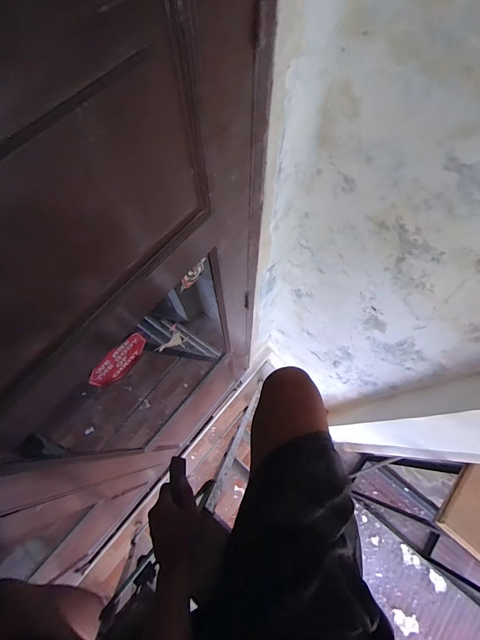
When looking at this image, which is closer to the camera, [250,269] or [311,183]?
[311,183]

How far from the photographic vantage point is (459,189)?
1.859ft

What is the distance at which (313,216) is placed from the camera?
87.5cm

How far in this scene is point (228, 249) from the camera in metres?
0.675

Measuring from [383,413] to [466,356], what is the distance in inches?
27.42

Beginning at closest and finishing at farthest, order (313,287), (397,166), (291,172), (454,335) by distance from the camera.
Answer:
1. (397,166)
2. (291,172)
3. (454,335)
4. (313,287)

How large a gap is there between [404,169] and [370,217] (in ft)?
0.471

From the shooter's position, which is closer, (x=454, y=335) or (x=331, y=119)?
(x=331, y=119)

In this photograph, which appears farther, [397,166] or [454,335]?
[454,335]

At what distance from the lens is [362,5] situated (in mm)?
460

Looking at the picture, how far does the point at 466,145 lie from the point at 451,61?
124mm

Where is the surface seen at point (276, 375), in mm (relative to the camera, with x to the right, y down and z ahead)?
(69, 105, 605)

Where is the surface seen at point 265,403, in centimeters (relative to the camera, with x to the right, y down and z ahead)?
(4.8, 15.7, 59.3)

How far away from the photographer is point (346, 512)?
1.490 ft

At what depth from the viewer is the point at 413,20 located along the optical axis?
44.0cm

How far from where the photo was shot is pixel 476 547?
106.6cm

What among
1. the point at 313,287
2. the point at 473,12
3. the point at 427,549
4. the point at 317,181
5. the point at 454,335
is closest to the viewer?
the point at 473,12

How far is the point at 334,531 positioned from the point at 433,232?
59.7 centimetres

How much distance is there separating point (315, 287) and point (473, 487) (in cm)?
90.9

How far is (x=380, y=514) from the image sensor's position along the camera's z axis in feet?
7.090

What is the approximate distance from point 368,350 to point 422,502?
1621 millimetres

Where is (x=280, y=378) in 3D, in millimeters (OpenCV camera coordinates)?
(77, 112, 602)

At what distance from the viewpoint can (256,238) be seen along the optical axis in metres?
0.756
